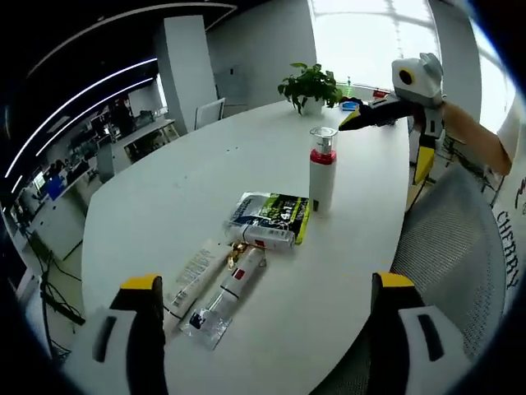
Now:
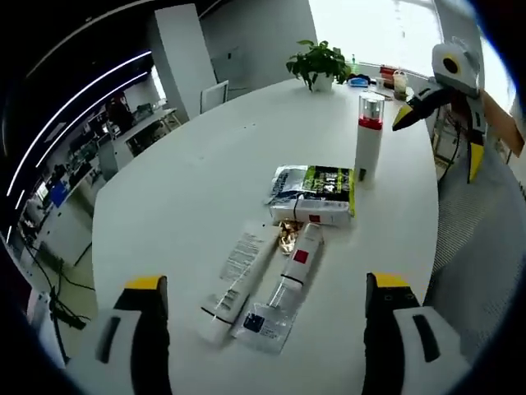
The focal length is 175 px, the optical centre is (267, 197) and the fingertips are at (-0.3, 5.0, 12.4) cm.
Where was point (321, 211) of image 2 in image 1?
[265, 238]
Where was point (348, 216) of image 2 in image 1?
[291, 244]
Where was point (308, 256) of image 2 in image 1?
[244, 275]
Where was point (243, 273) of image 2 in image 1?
[194, 280]
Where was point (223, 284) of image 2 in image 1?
[178, 287]
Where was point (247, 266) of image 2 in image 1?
[198, 275]
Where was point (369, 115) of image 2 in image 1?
[321, 150]
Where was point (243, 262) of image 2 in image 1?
[195, 271]
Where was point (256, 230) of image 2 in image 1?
[211, 247]
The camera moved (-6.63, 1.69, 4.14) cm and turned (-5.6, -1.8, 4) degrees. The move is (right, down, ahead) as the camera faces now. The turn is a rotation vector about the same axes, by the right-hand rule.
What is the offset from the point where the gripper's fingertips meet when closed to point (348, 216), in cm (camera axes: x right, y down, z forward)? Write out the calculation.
Match in image 1: (291, 244)
Lens distortion: too large to triangulate
Depth ≈ 22.1 cm
Right of the camera ≈ 11.3 cm
Down from the camera ≈ 2.6 cm
From the fingertips = (right, down, depth) - fingertips = (11.3, 2.6, 22.1) - (-0.3, 5.0, 12.4) = (11.6, -2.4, 9.7) cm
Between the fingers? no
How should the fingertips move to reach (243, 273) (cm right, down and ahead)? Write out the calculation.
Match in image 1: (194, 280)
Lens distortion: too large to triangulate
Depth ≈ 20.0 cm
Right of the camera ≈ -2.9 cm
Down from the camera ≈ 9.4 cm
From the fingertips = (right, down, depth) - fingertips = (-2.9, 9.4, 20.0) - (-0.3, 5.0, 12.4) = (-2.6, 4.4, 7.6) cm
Between the fingers? no
